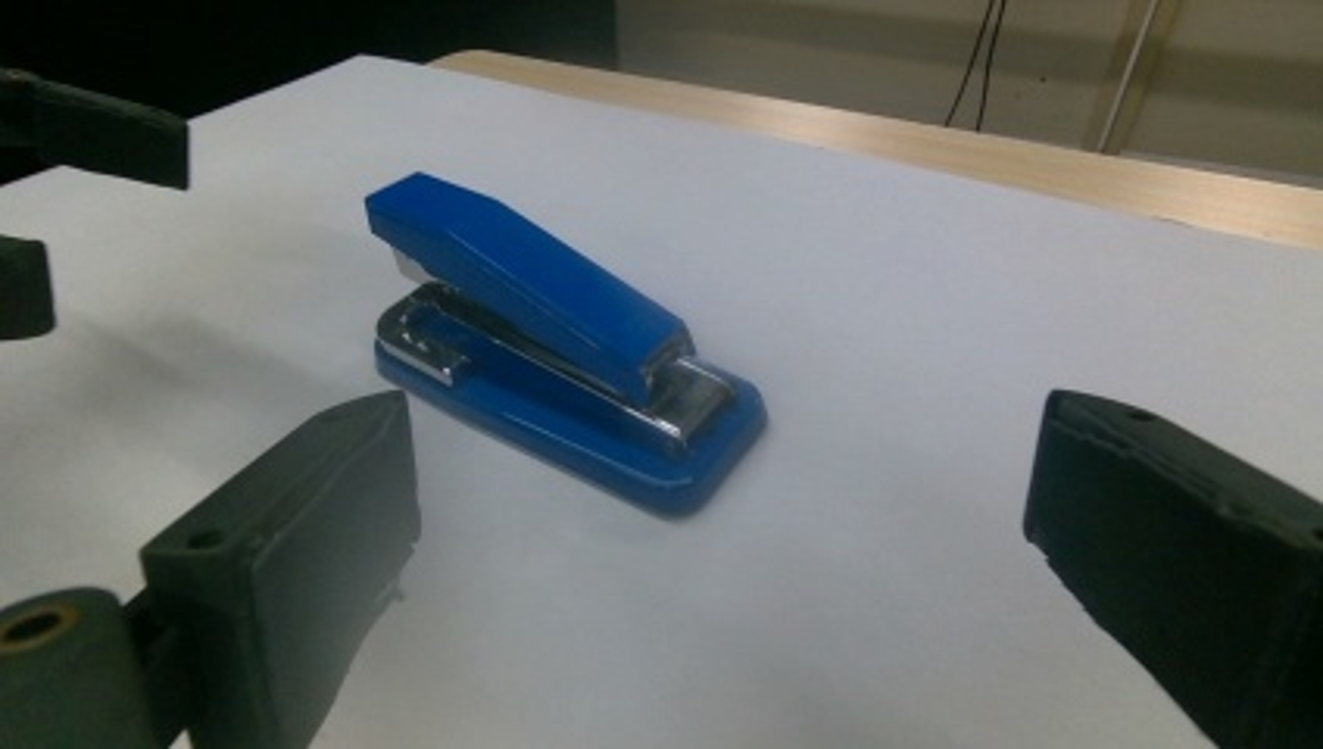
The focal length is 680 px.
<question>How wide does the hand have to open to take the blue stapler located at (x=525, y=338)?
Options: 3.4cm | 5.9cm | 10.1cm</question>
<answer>5.9cm</answer>
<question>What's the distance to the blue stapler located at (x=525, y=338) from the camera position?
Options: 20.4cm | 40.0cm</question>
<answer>20.4cm</answer>
